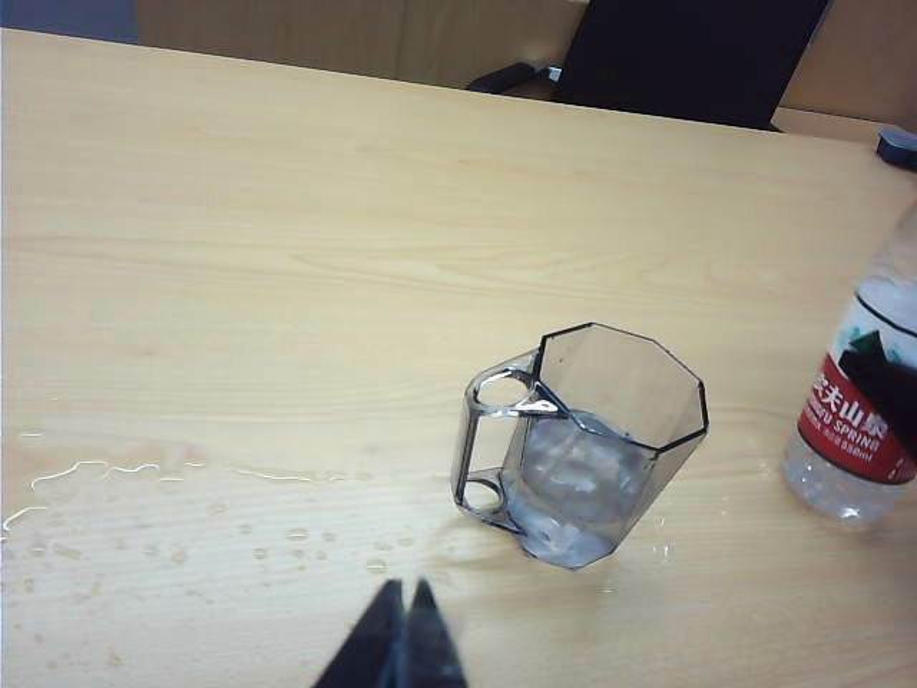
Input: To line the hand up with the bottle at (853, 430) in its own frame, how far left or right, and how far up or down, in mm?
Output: right 216, down 135
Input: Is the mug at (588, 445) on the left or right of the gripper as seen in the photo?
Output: right
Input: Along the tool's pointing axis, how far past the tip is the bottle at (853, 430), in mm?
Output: 228
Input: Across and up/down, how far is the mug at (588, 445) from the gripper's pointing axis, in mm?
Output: right 55, down 83
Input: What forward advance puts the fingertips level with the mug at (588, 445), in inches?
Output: 5.7
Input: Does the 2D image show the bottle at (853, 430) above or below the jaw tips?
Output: above
